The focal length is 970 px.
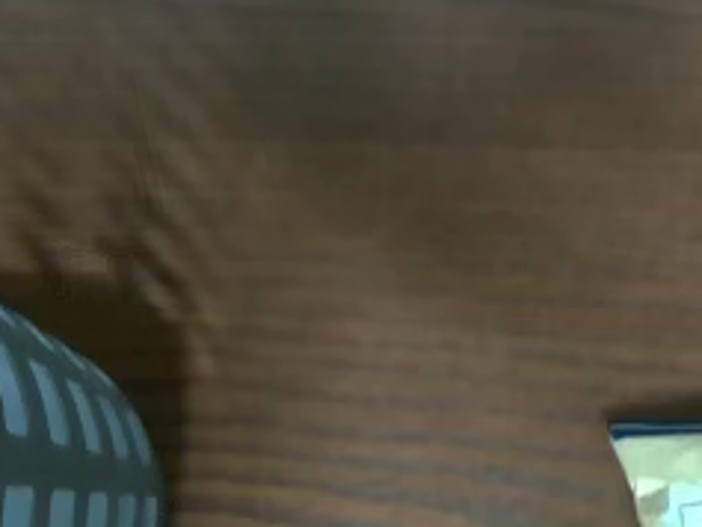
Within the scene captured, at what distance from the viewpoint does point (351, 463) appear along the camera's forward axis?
0.326m

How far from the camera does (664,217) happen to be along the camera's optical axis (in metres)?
0.329

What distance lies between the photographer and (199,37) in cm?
37.4

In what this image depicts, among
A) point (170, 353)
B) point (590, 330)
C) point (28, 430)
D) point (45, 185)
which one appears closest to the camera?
point (28, 430)

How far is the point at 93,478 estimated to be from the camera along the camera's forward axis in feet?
0.833

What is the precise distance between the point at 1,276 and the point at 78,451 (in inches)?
5.28

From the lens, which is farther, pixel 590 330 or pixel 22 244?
pixel 22 244

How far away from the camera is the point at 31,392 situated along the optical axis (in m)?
0.227

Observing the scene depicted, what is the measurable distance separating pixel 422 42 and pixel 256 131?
6.8 cm

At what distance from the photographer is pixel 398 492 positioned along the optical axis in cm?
32.1

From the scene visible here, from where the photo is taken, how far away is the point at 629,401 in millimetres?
315

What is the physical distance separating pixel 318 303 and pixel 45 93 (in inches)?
5.01

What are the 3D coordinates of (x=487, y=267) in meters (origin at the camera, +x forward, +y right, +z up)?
(0.335, 0.048, -0.002)

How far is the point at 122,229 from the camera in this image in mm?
360

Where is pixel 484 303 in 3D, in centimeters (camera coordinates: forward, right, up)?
(33.2, 4.7, -1.4)

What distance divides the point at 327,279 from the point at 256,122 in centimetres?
6.4

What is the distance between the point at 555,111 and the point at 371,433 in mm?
132

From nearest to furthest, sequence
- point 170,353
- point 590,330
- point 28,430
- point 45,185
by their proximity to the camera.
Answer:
point 28,430 → point 590,330 → point 170,353 → point 45,185

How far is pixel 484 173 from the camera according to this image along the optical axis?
1.128 feet

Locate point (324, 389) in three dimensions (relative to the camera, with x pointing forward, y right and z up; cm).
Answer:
(33.4, -0.8, -4.3)

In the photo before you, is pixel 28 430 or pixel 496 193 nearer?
pixel 28 430

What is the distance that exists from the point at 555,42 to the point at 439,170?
2.50 inches
